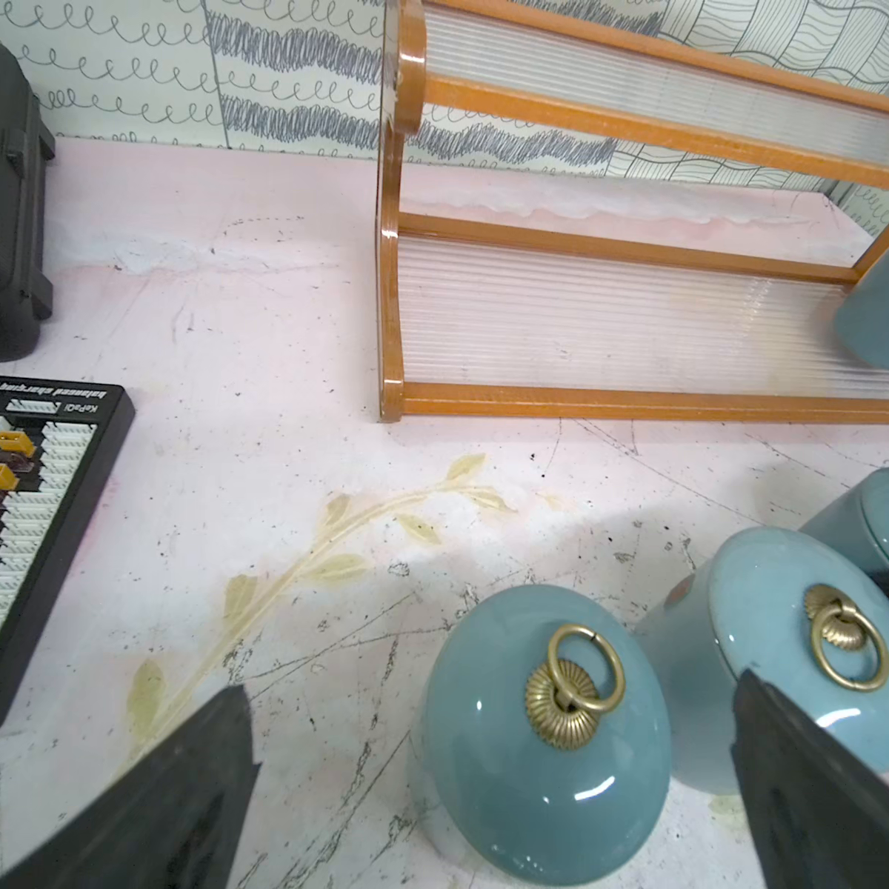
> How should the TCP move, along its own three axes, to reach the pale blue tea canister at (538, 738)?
0.011 m to the right, 0.041 m down, 0.022 m forward
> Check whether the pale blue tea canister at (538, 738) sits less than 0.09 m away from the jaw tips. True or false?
true
